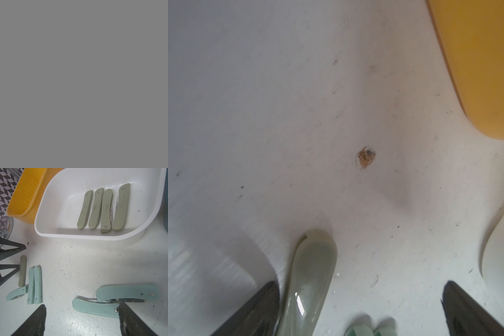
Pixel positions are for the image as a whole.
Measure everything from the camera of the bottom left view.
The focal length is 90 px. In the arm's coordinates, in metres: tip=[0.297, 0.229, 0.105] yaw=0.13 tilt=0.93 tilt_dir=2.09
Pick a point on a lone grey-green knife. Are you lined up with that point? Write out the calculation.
Lone grey-green knife: pixel (23, 271)
Spot straight below the gripper: (100, 302)
Error right in the picture: about -0.237 m
Error up in the picture: about 0.073 m
Picture right, in the arm's axes = (cos(yaw), sin(yaw)) = (cos(0.13), sin(0.13)) = (0.992, 0.130)
Picture up, in the arm's axes = (-sin(yaw), cos(yaw)) = (-0.130, 0.992)
Move = error right * picture right + error up * picture up = -0.237 * (0.992, 0.130) + 0.073 * (-0.130, 0.992) = (-0.245, 0.042) m
New position = tip + move = (0.297, 0.229) + (-0.245, 0.042) = (0.052, 0.271) m
Length of the move = sqrt((-0.245)^2 + 0.042^2) = 0.249 m
Lined up (within 0.02 m)? 0.249 >= 0.02, so no
